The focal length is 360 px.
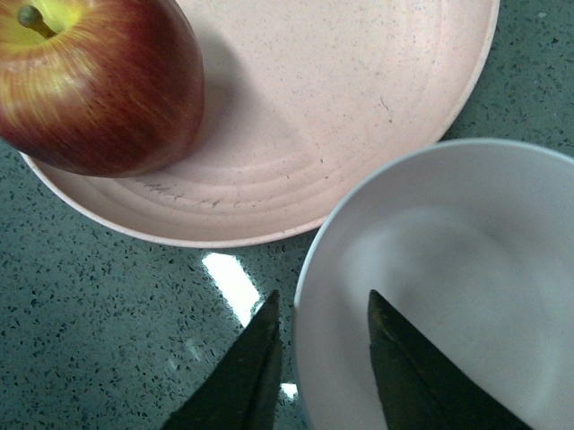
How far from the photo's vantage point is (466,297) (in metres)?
0.15

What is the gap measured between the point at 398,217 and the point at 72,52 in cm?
12.6

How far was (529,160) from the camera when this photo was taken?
0.12 metres

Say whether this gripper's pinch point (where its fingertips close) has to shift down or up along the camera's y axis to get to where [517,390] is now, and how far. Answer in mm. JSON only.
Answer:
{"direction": "down", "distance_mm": 44}

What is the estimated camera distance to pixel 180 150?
14.8 centimetres

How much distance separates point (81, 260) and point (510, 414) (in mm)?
180

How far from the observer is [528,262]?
0.14 metres

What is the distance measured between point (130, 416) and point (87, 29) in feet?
0.50

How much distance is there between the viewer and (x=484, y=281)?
0.15m

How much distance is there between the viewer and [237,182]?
16.3 centimetres

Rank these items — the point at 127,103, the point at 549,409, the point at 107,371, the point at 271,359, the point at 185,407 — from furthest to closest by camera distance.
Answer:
1. the point at 107,371
2. the point at 549,409
3. the point at 127,103
4. the point at 271,359
5. the point at 185,407

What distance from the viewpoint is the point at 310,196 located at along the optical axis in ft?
0.50

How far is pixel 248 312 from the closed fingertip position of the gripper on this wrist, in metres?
0.07

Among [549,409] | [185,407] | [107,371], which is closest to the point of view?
[185,407]

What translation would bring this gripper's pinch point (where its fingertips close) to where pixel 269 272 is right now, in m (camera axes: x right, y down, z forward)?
(-0.016, 0.001, 0.060)

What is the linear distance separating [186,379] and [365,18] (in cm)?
18.7

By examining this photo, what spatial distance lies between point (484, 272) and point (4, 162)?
24.3cm

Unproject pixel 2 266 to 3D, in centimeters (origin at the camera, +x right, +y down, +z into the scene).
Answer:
(-14.5, 2.4, 18.0)

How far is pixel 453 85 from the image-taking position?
141 mm

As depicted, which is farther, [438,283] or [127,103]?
[438,283]

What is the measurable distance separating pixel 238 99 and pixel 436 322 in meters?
0.13

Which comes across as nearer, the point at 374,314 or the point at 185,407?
the point at 185,407

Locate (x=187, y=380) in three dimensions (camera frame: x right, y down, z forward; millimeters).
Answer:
(-44, 71, 155)

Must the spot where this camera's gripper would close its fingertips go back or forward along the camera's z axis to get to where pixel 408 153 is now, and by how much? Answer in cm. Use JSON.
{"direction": "forward", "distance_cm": 1.9}

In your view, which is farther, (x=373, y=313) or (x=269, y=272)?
(x=269, y=272)

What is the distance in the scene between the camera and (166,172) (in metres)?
0.17

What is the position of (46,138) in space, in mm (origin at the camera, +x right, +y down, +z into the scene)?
(-73, -25, 108)
